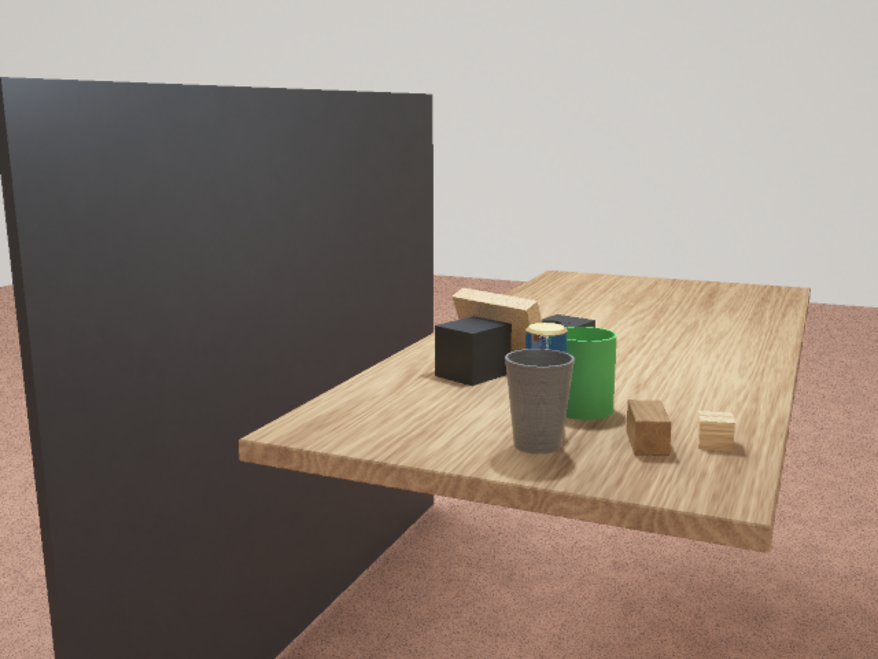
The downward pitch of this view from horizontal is 13°.
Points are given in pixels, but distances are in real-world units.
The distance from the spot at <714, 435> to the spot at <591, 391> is 0.174 m.
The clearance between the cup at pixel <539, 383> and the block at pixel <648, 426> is 0.081 m.
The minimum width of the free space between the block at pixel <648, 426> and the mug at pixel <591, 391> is 0.056 m.
